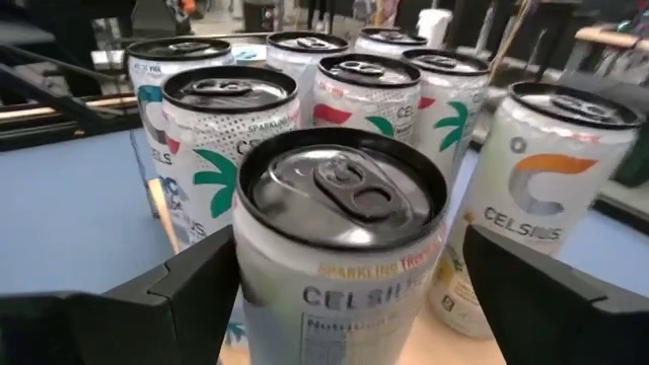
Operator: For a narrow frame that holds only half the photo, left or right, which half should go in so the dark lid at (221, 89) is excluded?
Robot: Right.
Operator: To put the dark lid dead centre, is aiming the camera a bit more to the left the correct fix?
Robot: Yes.
